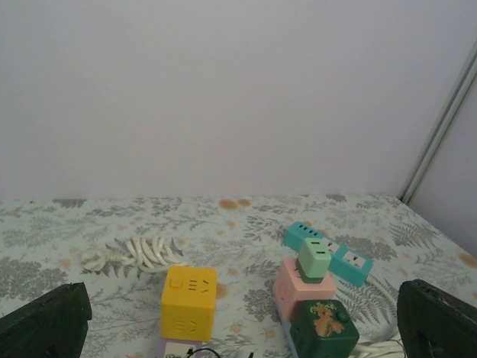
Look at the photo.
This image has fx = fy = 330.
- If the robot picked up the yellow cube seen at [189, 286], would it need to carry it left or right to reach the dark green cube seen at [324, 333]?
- right
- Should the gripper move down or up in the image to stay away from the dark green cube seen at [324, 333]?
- up
